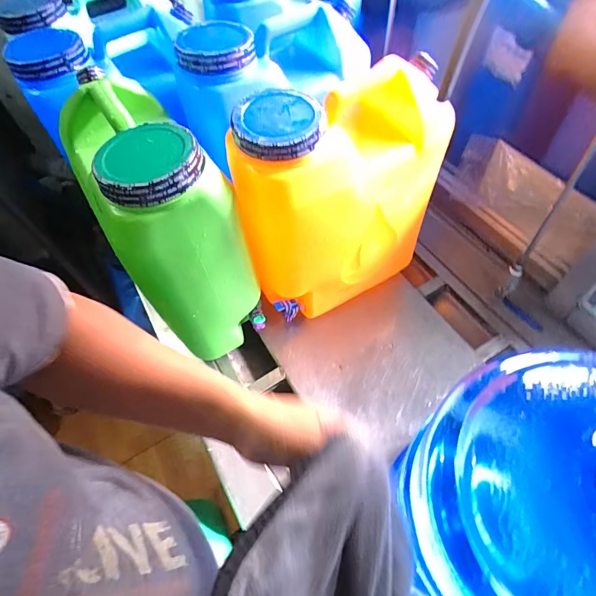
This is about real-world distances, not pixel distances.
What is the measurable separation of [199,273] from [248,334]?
1.080ft

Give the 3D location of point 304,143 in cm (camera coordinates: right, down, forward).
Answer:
(0.8, -18.8, 46.2)

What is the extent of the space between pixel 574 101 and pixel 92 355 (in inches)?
35.55

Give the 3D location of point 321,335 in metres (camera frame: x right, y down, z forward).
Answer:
(0.049, 0.079, 0.802)

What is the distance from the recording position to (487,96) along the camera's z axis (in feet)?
2.53

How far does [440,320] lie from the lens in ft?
2.58

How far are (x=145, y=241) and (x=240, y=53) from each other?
32.7 cm

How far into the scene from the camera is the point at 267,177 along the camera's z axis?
0.48 metres

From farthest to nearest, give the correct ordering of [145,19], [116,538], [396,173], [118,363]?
[145,19] > [396,173] > [118,363] > [116,538]

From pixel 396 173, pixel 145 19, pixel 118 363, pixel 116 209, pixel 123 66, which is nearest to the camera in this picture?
pixel 118 363

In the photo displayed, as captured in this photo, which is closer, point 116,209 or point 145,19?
point 116,209

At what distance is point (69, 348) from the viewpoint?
0.32m

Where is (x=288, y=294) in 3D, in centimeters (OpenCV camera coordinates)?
(-1.7, -0.6, 70.9)

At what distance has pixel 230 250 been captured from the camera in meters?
0.53

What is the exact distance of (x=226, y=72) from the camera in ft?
1.89

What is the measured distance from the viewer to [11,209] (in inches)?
41.18

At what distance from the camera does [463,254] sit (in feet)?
3.17

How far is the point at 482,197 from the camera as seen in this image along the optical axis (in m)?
0.84

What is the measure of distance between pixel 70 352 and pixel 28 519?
6.32 inches

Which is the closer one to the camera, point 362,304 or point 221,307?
point 221,307

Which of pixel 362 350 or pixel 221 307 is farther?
pixel 362 350

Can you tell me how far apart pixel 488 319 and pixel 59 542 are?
2.673 ft

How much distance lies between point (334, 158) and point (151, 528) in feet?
1.49
